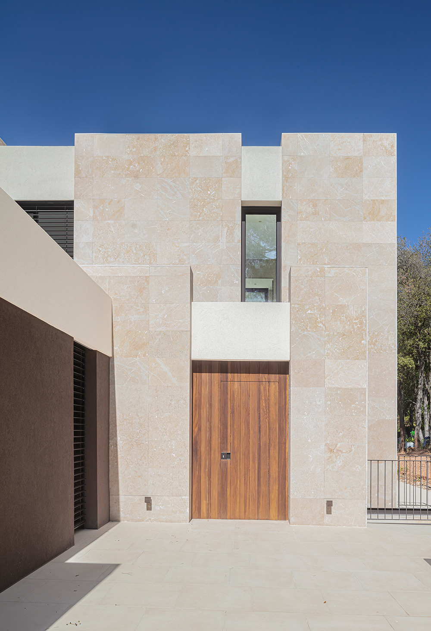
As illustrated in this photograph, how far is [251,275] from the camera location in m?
11.0

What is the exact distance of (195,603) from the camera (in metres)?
5.33

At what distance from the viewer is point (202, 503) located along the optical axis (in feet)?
29.2

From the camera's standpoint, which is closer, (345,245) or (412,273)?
(345,245)

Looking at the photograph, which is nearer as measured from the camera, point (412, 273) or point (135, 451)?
point (135, 451)

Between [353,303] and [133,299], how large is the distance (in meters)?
4.36

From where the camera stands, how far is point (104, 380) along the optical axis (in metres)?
8.80

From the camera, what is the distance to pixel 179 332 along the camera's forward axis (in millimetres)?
8969

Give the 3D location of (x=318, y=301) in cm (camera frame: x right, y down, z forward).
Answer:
(202, -28, 885)

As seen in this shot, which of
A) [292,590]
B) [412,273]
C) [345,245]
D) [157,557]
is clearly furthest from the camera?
[412,273]

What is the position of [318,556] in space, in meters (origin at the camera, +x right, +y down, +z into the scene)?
(1.59, 3.72, 6.96)

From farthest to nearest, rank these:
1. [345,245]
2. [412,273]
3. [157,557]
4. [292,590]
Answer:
[412,273] > [345,245] > [157,557] > [292,590]

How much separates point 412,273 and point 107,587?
2399cm

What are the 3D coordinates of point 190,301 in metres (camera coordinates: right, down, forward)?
(-0.50, -0.28, 9.14)

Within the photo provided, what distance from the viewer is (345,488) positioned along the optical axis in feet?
27.9

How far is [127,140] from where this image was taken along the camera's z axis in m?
10.8

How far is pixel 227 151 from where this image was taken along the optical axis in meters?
10.8

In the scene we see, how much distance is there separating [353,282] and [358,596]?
17.5 feet

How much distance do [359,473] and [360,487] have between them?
264mm

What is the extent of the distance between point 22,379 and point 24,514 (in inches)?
68.8

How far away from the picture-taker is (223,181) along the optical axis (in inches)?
425

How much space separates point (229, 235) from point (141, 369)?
3885 mm

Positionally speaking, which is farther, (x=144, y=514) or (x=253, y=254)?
(x=253, y=254)
